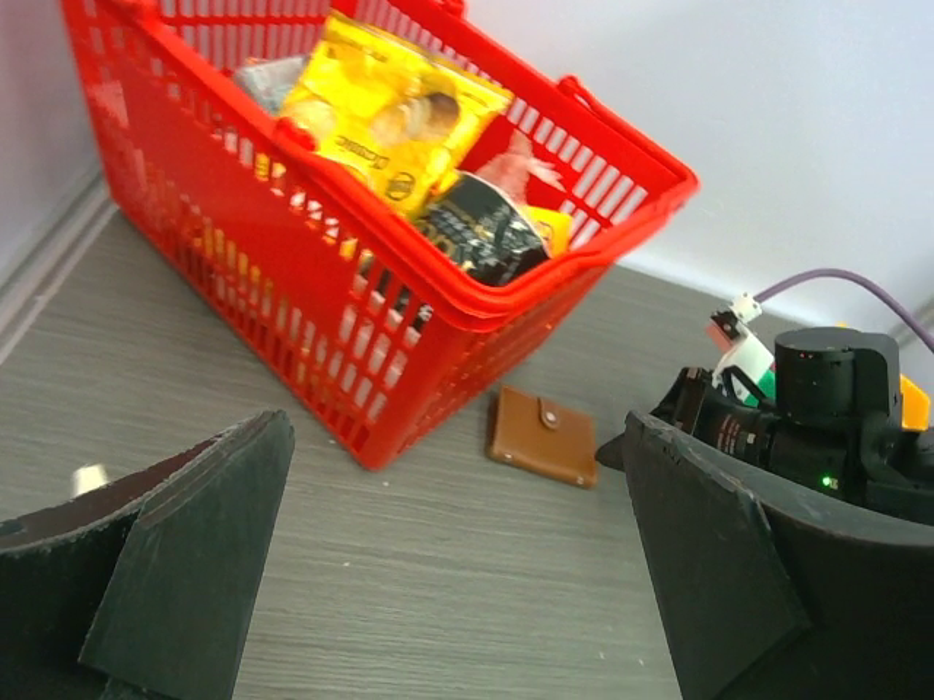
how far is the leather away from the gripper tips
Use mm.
About 387 mm
